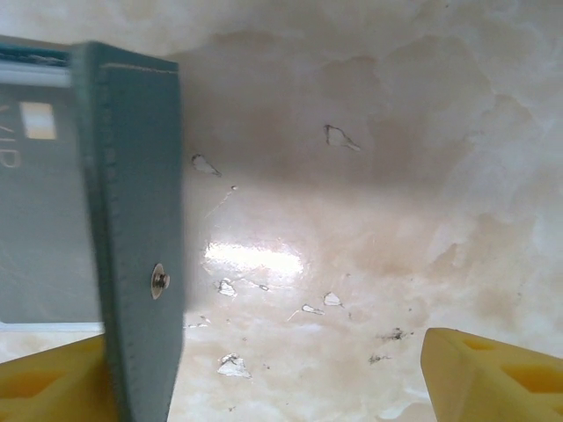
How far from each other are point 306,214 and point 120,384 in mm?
90

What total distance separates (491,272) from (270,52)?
0.139m

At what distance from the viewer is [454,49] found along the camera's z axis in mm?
126

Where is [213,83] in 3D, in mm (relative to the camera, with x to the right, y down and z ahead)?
(-24, -46, 121)

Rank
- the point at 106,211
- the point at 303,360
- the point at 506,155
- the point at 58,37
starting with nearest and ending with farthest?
the point at 106,211 < the point at 58,37 < the point at 506,155 < the point at 303,360

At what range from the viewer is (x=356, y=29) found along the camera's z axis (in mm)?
121

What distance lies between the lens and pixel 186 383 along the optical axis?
0.164 m

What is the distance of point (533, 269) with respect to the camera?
0.164 meters

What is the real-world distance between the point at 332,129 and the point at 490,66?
6.4cm

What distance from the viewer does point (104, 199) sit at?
0.063 m

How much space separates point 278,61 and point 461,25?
6.8 centimetres

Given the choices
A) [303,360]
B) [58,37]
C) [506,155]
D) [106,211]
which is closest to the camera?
[106,211]

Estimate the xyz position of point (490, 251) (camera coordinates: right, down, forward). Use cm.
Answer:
(9.6, 1.7, 15.7)

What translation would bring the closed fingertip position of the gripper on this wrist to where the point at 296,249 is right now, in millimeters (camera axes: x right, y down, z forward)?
(6, -21, 53)

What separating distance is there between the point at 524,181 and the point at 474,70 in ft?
0.178

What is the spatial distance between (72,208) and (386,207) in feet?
0.389

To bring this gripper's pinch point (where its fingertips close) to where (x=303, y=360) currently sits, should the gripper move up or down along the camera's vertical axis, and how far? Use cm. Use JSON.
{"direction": "down", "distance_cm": 3.5}

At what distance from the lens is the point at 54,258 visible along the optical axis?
4.84 inches

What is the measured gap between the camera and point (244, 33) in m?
0.117

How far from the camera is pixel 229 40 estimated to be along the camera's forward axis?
4.62 inches

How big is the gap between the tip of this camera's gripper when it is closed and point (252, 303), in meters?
0.061

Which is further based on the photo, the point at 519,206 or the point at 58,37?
the point at 519,206

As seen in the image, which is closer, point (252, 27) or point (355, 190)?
point (252, 27)

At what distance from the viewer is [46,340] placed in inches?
5.81

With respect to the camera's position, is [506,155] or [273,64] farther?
[506,155]

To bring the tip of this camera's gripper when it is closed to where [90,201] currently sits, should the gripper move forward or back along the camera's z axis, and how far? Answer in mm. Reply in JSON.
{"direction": "back", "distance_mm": 31}

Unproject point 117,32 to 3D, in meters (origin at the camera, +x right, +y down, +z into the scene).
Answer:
(-0.054, -0.060, 0.113)
